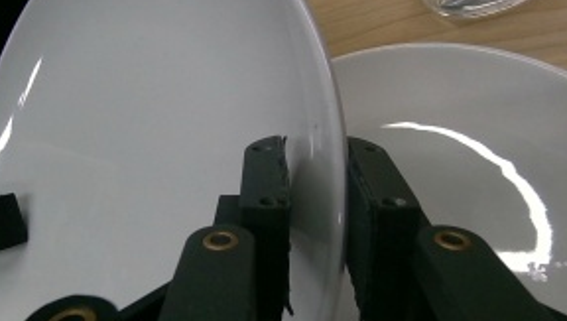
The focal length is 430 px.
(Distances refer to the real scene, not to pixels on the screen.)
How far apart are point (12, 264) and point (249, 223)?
17.0 cm

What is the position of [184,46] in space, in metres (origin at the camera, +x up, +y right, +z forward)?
(0.044, -0.038, 0.162)

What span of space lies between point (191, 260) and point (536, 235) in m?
0.104

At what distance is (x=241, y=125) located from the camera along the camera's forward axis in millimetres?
142

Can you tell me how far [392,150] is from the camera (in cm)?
16.3

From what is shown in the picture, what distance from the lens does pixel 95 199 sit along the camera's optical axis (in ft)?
0.626

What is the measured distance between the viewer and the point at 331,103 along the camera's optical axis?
8.8 centimetres

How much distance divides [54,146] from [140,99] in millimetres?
58

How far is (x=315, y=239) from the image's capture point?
8.9 centimetres

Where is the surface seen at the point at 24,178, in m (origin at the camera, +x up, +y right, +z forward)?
(-0.009, -0.126, 0.205)

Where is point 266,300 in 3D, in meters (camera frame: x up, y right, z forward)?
(-0.025, -0.003, 0.076)

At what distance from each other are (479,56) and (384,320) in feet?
0.342

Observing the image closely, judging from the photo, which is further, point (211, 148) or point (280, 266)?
point (211, 148)

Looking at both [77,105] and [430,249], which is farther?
[77,105]

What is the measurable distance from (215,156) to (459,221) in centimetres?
8.5

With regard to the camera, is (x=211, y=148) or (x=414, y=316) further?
(x=211, y=148)

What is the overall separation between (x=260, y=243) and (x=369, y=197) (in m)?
0.020

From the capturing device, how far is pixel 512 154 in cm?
13.3

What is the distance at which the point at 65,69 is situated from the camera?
19.4cm

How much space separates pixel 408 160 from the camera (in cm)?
15.8

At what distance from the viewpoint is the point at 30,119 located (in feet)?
0.674

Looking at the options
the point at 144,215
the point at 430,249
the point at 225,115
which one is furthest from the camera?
the point at 144,215

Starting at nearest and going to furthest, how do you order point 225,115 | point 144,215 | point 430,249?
point 430,249
point 225,115
point 144,215
